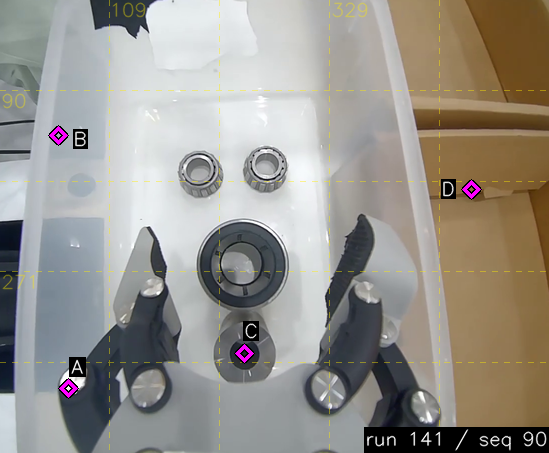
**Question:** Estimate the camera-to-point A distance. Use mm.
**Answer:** about 62 mm

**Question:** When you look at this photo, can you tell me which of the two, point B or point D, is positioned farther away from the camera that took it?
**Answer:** point D

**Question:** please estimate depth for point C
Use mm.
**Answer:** about 143 mm

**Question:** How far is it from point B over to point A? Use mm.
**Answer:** about 121 mm

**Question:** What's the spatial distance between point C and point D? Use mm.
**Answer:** about 230 mm

